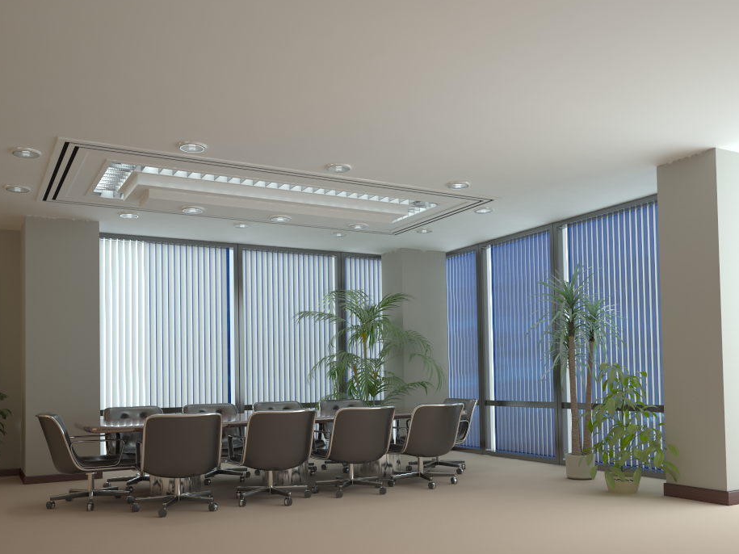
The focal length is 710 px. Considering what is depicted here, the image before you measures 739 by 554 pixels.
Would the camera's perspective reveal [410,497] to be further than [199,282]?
No

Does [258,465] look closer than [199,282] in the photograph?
Yes

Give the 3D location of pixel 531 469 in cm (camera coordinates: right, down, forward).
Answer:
(193, 229, 829)

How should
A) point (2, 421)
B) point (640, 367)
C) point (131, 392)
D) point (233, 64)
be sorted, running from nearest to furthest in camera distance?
point (233, 64), point (640, 367), point (2, 421), point (131, 392)

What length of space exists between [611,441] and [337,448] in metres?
2.53

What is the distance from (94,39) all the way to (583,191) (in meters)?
5.16

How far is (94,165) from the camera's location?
642cm

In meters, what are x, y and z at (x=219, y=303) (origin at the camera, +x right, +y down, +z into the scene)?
(-2.09, 0.37, 9.95)

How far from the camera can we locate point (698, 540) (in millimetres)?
4585

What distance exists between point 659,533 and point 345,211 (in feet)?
14.9

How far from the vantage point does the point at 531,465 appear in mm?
8662

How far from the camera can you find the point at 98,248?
853cm

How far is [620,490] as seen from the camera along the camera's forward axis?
255 inches

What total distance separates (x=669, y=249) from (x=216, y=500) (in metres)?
4.79

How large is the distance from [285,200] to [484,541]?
407cm

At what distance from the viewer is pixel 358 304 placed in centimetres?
1102

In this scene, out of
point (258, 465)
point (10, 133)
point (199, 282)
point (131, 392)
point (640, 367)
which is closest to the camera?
point (10, 133)

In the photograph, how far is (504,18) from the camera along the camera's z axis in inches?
158

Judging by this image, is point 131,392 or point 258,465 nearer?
point 258,465

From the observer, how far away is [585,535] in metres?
4.78

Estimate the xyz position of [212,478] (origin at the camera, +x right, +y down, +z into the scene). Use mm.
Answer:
(-1813, 2311, 7993)

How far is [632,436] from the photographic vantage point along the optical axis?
6861 mm

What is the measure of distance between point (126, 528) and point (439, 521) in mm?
2414
